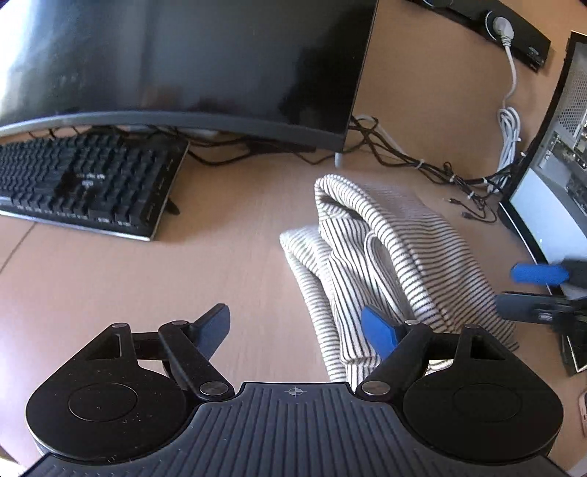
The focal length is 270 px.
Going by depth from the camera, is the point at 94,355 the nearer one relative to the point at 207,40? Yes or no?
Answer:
yes
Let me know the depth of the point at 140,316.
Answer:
0.204 m
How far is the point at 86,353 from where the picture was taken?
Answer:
0.064 m
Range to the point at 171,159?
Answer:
0.291 m
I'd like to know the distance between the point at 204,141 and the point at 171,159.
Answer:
0.128 m
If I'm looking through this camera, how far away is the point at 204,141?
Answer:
0.402 m
